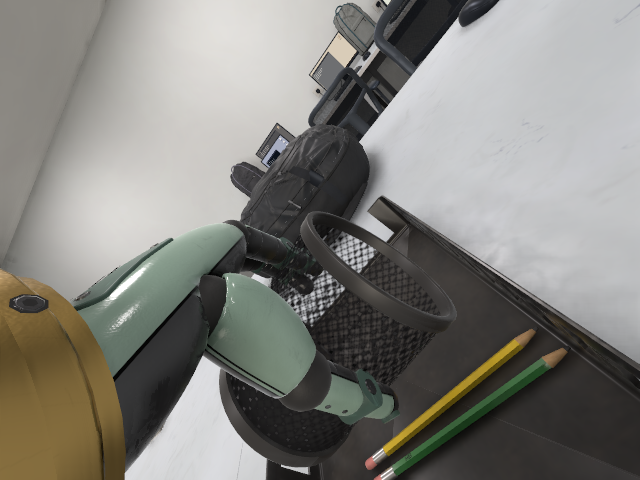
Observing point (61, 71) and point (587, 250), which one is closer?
point (587, 250)

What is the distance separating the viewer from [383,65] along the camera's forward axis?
2.66m

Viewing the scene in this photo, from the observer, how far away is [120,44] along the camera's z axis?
2.44 m

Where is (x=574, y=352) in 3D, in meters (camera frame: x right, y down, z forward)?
(0.155, 0.068, 0.168)

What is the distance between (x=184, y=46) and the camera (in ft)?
8.15

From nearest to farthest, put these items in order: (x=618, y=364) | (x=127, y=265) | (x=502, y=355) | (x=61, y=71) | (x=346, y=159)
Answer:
(x=127, y=265) < (x=618, y=364) < (x=502, y=355) < (x=346, y=159) < (x=61, y=71)

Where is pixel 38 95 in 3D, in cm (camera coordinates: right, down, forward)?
(-233.2, -119.7, 228.6)

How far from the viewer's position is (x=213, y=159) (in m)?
2.92

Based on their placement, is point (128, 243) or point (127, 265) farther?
point (128, 243)

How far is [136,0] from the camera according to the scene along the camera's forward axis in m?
2.33

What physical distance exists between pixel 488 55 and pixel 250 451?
75.9 centimetres

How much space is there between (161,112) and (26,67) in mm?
904

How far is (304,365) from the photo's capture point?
0.08 metres

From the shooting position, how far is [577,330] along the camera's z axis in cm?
12.3

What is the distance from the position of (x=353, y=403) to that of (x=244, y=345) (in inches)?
1.87

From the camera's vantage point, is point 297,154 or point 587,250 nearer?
point 587,250

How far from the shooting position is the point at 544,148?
277 millimetres

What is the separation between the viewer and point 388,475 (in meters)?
0.21

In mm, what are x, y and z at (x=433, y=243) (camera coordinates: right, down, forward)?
(134, 4, 326)

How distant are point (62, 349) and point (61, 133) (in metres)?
3.81

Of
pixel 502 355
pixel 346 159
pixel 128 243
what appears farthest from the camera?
pixel 128 243

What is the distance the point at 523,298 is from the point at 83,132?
3.71 m

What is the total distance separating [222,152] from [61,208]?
1.90 meters
